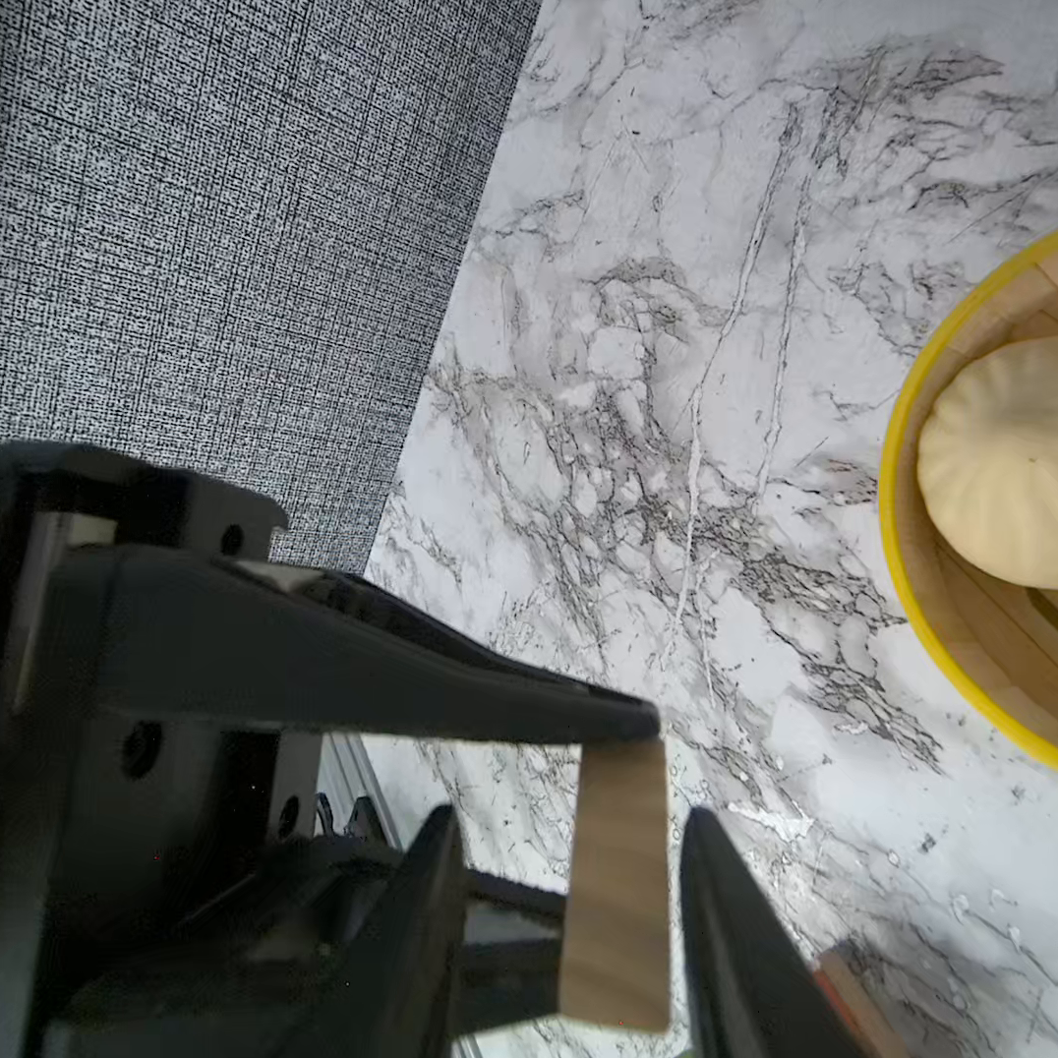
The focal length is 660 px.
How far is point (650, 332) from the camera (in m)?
0.432
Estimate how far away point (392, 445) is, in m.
0.772
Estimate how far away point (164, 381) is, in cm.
62.2
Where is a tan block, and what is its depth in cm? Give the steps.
Position in the image: (617, 891)
Edge pixels: (569, 884), (669, 886)
Size in pixels = √((669 − 569)² + (886 − 884)²) = 100 px
Physical size ≈ 1.4 cm
Distance = focal length × physical size ÷ size in pixels = 660 × 1.4 ÷ 100 = 9.2 cm
